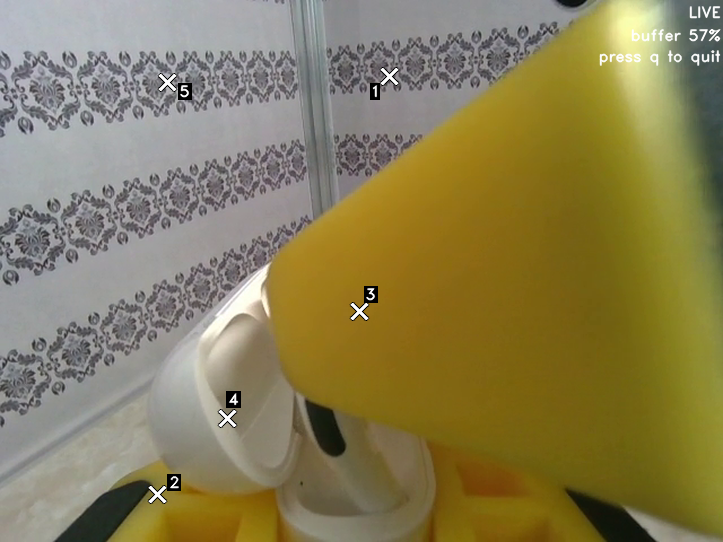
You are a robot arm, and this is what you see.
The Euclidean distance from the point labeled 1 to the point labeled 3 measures 70.2 cm.
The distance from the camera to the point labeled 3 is 3.8 cm.
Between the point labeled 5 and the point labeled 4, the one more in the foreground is the point labeled 4.
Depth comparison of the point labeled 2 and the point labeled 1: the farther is the point labeled 1.
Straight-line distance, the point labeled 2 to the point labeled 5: 57.5 cm.
